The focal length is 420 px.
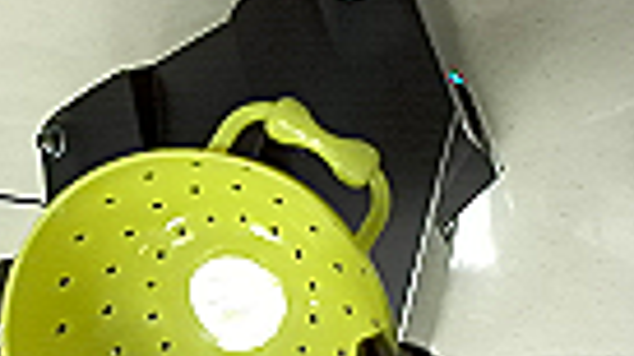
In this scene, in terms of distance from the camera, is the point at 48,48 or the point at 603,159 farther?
the point at 48,48

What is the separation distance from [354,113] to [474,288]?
41.1 centimetres

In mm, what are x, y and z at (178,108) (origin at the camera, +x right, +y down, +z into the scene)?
(-206, -104, 624)

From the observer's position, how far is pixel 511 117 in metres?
0.661

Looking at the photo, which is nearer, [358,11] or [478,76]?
[358,11]

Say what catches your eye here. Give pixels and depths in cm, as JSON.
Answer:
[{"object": "yellow-green perforated bowl", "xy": [192, 279], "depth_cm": 16.4}]

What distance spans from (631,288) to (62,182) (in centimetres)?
88.1

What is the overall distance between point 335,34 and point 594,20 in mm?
423

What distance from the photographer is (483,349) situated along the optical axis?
0.694m

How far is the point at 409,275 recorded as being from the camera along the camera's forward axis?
42.3 centimetres

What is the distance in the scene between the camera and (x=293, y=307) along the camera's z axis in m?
0.158

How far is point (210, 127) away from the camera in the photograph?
58.9 cm

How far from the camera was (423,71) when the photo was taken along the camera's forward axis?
43.0 cm

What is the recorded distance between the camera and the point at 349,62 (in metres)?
0.469

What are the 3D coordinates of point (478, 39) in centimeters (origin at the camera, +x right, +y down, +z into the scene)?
(26.3, -22.6, 67.2)

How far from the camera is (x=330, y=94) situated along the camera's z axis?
47.7 centimetres

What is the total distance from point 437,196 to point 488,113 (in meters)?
0.325

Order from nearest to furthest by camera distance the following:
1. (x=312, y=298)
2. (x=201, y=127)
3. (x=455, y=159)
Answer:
(x=312, y=298), (x=455, y=159), (x=201, y=127)
